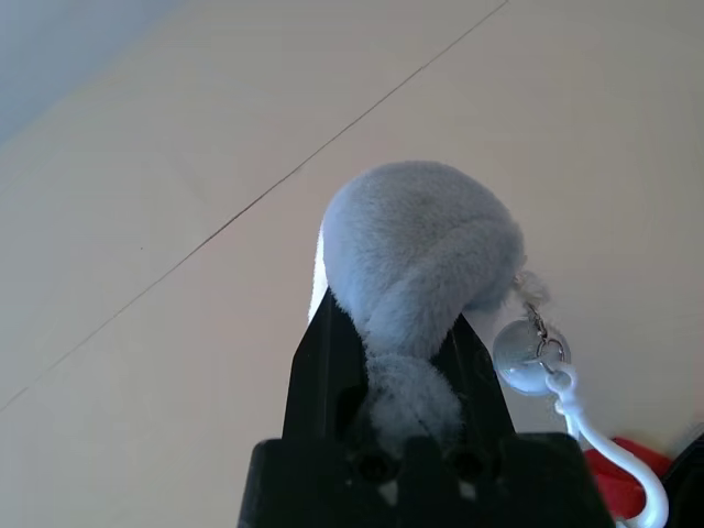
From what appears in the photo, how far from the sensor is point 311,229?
26.2cm

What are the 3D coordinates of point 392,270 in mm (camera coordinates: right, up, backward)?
(8, -1, -92)

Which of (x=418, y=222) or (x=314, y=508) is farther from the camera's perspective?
(x=418, y=222)

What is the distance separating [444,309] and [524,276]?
4.60 inches

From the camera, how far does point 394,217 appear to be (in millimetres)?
96

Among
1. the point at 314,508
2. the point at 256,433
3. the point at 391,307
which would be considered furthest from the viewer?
the point at 256,433

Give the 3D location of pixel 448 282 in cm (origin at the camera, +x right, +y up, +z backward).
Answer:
(2.0, -0.3, -9.2)

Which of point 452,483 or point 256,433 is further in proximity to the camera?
point 256,433

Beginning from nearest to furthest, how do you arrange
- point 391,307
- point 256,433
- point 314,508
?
point 314,508
point 391,307
point 256,433

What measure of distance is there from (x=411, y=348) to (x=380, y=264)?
0.02 m

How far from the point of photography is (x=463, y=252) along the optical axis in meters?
0.10

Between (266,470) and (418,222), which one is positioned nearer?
(266,470)

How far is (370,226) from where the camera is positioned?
95 mm

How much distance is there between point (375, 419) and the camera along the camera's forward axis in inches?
3.10

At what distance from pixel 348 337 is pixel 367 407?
16mm

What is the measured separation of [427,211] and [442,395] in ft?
0.13

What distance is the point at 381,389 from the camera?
3.22 inches

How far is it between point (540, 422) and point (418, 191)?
11.5 cm

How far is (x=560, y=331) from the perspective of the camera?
6.91 inches

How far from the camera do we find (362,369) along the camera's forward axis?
84 millimetres

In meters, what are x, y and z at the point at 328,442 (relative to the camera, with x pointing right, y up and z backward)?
(-0.004, -0.026, -0.064)

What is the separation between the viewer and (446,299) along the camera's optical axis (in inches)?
3.57
